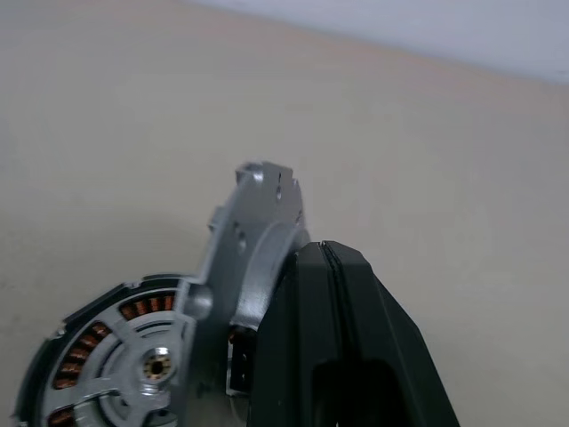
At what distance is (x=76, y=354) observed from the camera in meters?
0.129

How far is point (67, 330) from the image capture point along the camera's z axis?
13.4 centimetres

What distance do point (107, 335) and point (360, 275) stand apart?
111mm

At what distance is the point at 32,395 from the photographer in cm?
12.0

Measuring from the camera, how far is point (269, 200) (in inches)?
3.51

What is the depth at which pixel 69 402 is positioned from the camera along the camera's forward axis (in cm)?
11.9

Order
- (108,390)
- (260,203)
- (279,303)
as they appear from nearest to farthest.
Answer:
(279,303), (260,203), (108,390)

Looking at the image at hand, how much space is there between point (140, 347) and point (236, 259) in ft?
0.263

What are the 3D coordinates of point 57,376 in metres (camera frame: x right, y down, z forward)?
(-0.081, 0.058, 0.125)

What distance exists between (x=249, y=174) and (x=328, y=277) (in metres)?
0.032

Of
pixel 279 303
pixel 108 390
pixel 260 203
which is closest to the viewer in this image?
pixel 279 303

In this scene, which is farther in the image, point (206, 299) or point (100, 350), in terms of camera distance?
point (100, 350)

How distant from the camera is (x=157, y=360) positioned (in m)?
0.126

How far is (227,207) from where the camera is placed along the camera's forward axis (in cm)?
7.7

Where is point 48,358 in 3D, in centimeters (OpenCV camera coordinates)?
(-8.6, 5.3, 12.8)

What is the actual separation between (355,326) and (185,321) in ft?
0.102

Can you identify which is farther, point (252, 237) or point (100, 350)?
point (100, 350)

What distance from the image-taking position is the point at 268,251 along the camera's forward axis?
0.261 feet

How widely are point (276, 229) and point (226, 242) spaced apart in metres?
0.017

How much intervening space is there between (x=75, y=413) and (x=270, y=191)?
0.102 metres

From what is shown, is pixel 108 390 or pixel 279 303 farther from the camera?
pixel 108 390

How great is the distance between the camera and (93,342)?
0.133 meters

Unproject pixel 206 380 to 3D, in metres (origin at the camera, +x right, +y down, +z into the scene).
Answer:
(-0.015, 0.033, 0.069)
